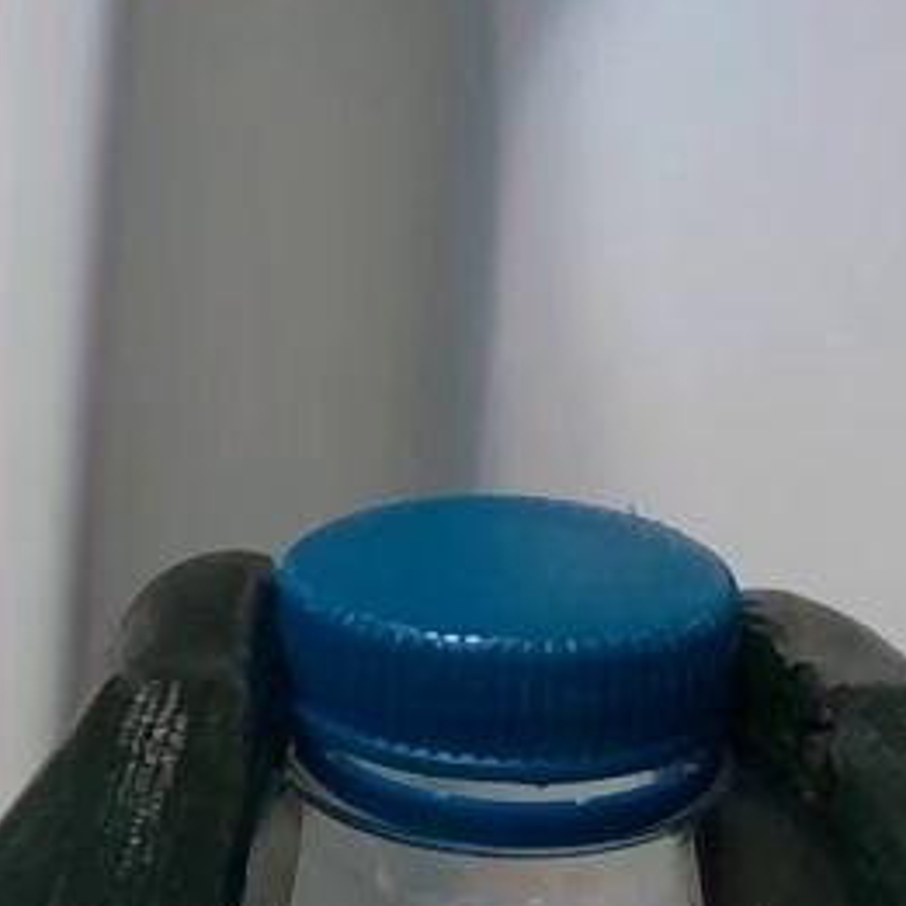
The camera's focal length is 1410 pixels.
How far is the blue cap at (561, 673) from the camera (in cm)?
8.4
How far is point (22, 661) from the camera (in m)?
0.186
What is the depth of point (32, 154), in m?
0.185
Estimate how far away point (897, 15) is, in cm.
16.1
